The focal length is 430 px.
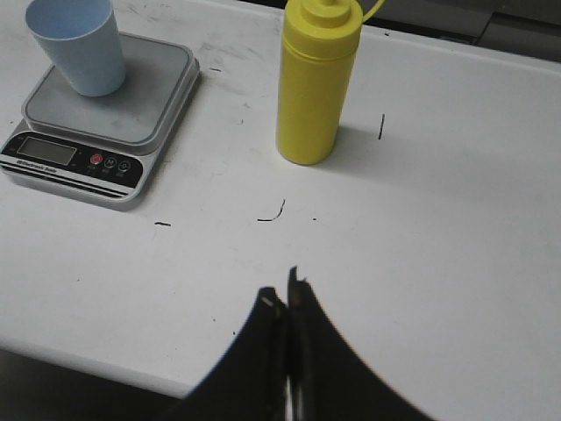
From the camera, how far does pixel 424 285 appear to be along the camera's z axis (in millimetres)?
399

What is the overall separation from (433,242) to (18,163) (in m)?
0.411

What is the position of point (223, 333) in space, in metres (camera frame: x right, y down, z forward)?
(-0.046, 0.114, 0.371)

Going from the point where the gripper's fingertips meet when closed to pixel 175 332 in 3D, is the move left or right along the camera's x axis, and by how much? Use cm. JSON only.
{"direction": "left", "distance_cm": 9.0}

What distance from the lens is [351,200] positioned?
0.442m

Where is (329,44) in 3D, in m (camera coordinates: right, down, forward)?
(0.038, -0.114, 0.318)

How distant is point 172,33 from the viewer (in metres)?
0.555

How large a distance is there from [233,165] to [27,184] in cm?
20.4

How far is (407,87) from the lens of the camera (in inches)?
20.68

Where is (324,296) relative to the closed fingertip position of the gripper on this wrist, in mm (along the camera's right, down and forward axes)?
(39, 55, 274)

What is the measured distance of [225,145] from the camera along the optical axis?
1.544 feet

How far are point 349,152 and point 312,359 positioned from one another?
1.346 feet

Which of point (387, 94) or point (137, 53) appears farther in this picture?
point (387, 94)

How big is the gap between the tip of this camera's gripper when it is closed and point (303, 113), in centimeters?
28.4

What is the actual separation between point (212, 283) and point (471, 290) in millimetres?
236

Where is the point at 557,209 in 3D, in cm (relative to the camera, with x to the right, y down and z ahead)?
(28.6, 0.9, 44.6)

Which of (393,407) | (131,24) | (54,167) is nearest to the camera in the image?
(393,407)

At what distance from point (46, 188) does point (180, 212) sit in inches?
5.24

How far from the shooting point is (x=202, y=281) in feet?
1.288

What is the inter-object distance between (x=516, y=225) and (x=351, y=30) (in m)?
0.263

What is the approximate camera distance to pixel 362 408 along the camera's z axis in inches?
2.47

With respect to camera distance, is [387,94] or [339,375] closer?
[339,375]

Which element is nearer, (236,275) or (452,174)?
(236,275)

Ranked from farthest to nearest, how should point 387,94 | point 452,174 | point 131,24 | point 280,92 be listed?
point 131,24 → point 387,94 → point 452,174 → point 280,92

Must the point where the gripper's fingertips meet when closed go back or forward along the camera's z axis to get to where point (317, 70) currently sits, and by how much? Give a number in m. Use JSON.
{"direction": "forward", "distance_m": 0.219}

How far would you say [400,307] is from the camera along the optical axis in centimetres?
38.7

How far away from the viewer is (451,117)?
1.653ft
